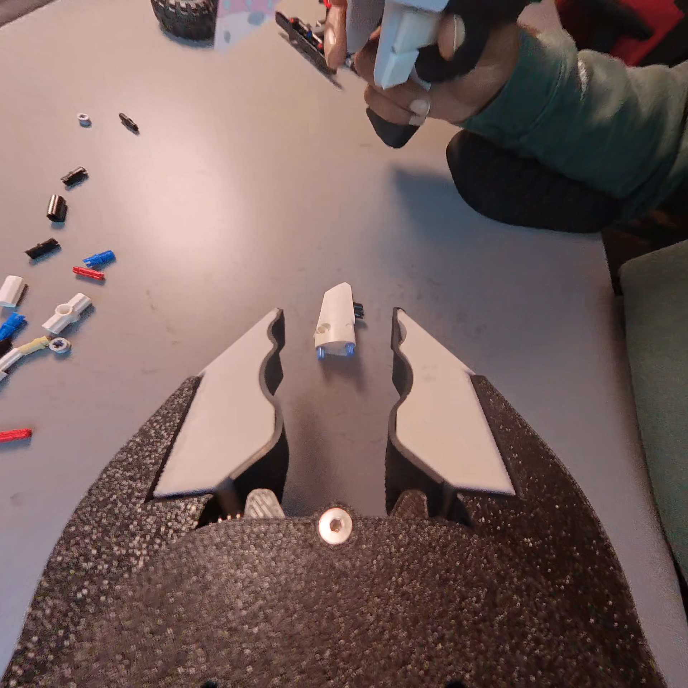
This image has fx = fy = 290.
What is the true 3D distance from the grey table located at (242,193) to the partly built chassis located at (305,37), in cm? Digits only.

23.3

What is the true 3D distance from pixel (389,448) to pixel (135,303), in cm? Digits only.

17.4

What is the true 3D distance from pixel (544,308) to pixel (467,442), in cm? Digits only.

23.2

What is the true 3D distance from pixel (585,9) to pixel (649,290), in cm? Digits only.

79.4

In terms of distance from the camera, does the grey table located at (242,193) exceed the partly built chassis located at (305,37)?

No

Tell me the distance from the camera to pixel (389,448). Use cm. Digits only.

8.1

Quick one: depth of pixel (467,442), in cm? Digits only.

7.2

